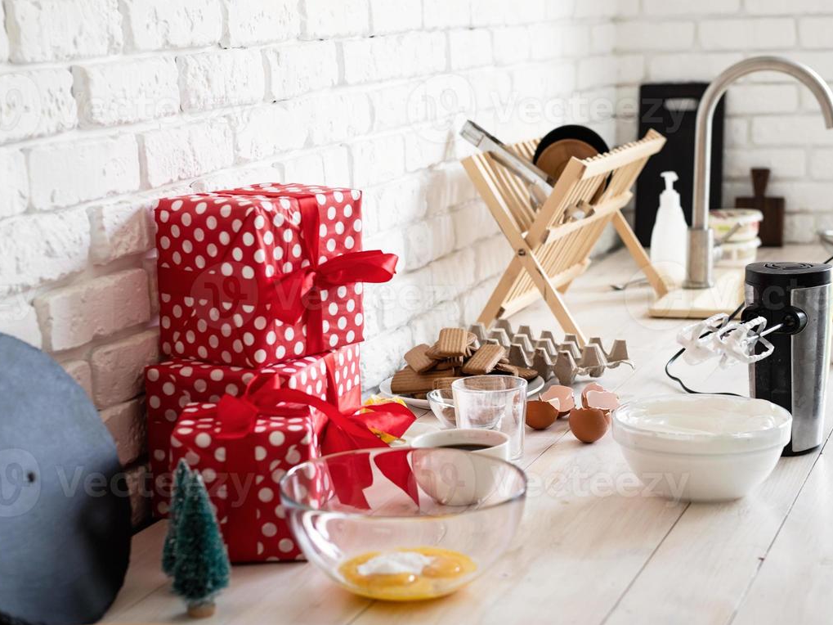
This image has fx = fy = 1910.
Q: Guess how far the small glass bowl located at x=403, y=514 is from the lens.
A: 1.937 m
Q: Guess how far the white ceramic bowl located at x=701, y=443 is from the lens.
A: 1.911 m
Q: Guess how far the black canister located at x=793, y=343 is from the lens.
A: 2.084 m
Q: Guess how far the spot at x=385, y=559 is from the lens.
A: 1.752 m
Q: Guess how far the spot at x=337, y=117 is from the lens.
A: 2.336 m
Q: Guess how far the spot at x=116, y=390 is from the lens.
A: 1.948 m
